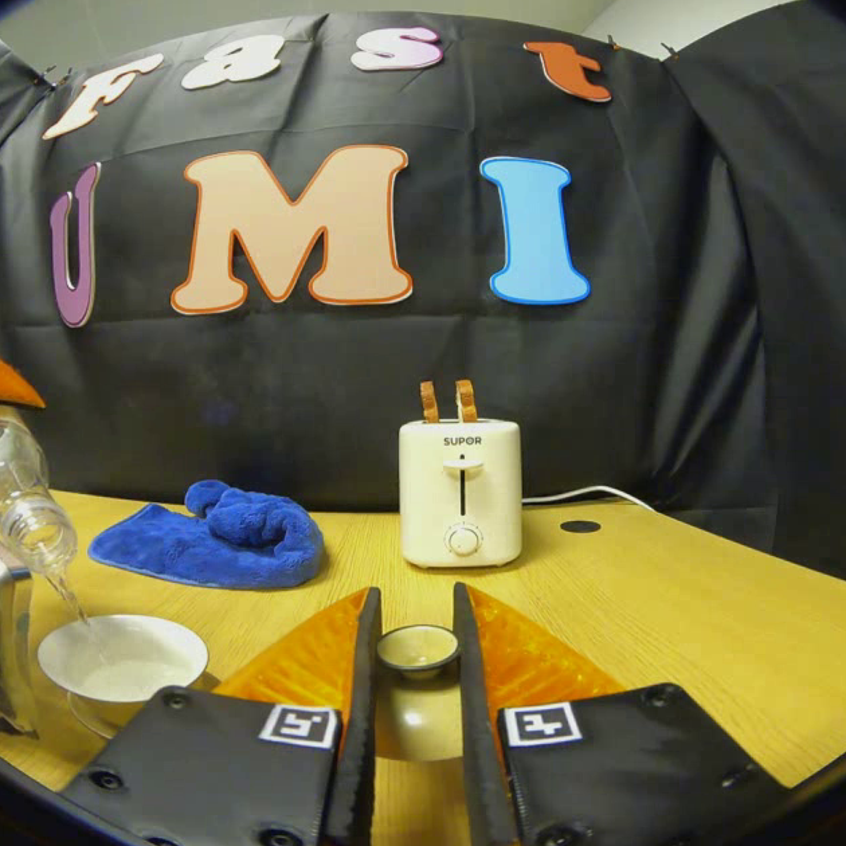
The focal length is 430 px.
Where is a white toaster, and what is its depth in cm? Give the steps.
Location: (459, 458)
Edge pixels: (399, 492), (521, 492)
Size in the image = 521 - 399 = 122 px
Real size ~ 13.6 cm
Distance from the camera = focal length * real size / size in the image = 430 * 13.6 / 122 = 47.9 cm
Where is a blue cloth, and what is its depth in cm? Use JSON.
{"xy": [245, 545], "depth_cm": 46.7}
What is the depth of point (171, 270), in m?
0.628
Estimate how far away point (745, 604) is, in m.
0.266
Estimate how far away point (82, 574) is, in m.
0.335
